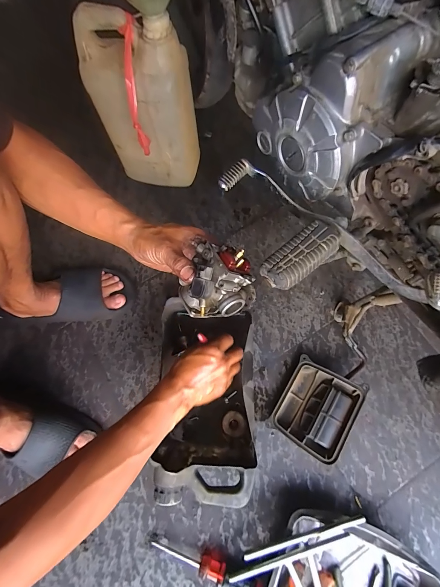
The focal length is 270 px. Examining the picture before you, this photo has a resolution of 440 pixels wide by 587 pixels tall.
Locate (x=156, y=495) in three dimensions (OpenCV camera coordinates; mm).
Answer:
(-97, 311, 422)

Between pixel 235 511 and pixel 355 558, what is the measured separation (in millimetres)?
201

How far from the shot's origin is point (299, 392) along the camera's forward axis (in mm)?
531

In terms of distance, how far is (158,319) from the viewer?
23.34 inches

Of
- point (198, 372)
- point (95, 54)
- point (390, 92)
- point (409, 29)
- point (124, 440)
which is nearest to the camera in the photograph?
point (409, 29)

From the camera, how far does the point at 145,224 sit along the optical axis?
360mm

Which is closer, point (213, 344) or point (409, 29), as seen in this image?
point (409, 29)

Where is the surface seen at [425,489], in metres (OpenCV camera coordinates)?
(0.357, 0.342, 0.478)

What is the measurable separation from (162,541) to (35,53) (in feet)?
4.729

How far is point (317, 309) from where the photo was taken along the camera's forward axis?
1.920 feet

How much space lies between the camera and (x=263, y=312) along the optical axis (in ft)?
1.935

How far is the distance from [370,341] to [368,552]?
0.349 metres

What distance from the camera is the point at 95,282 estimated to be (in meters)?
0.591

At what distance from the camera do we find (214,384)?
0.416 metres

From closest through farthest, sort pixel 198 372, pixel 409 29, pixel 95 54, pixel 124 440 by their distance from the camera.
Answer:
pixel 409 29
pixel 124 440
pixel 198 372
pixel 95 54

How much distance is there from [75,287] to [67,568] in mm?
482

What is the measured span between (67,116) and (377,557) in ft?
4.910

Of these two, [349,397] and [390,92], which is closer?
[390,92]

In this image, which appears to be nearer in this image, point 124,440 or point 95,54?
point 124,440

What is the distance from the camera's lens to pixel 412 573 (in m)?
0.432

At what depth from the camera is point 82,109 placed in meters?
1.016

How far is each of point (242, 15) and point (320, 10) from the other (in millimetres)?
117

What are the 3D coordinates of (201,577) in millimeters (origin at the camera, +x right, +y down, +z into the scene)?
(-29, 438, 424)
